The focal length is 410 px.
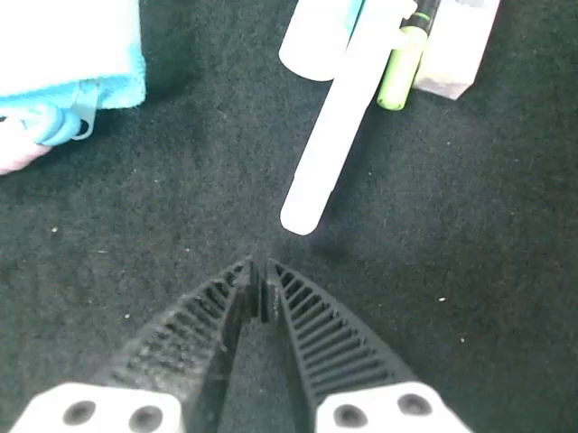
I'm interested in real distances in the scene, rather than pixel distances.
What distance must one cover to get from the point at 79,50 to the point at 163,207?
0.215ft

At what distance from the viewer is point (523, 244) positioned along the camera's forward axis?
0.152 m

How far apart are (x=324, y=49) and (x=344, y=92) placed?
21 mm

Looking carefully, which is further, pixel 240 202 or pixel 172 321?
pixel 240 202

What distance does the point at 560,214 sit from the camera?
0.152 metres

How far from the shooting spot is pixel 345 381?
86mm

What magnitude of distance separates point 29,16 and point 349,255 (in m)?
0.151

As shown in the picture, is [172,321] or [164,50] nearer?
[172,321]

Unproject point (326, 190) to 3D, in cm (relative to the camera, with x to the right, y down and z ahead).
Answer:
(1.5, -0.8, 14.2)

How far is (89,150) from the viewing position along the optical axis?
16.3 cm

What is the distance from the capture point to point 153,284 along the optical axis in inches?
6.19

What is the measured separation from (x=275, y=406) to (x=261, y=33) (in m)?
0.143

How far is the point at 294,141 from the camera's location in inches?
6.25

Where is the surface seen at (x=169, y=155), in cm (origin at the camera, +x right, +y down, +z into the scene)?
(-4.5, -2.3, 16.1)

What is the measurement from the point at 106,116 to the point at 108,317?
0.079m

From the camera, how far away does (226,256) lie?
15.7 centimetres

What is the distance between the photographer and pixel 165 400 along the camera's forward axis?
75mm

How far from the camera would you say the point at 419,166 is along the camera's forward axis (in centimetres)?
15.6

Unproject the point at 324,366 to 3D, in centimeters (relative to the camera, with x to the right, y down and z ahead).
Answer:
(0.9, 3.3, 8.9)

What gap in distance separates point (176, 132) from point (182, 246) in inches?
1.78
